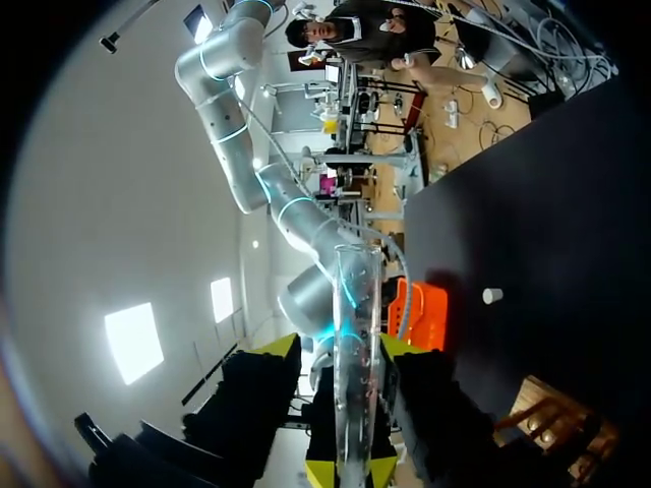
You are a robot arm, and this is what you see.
[INFO] the spot at pixel (263, 148) depth (from camera): 4.89 m.
[INFO] the spot at pixel (185, 288) depth value: 2.05 m.
[INFO] the spot at pixel (387, 178) depth (from camera): 3.37 m.
[INFO] camera-to-spot at pixel (239, 142) distance: 0.44 m.
[INFO] nearer the camera, the spot at pixel (187, 327) or the spot at pixel (501, 322): The spot at pixel (501, 322).
[INFO] the spot at pixel (444, 187) depth: 0.39 m.
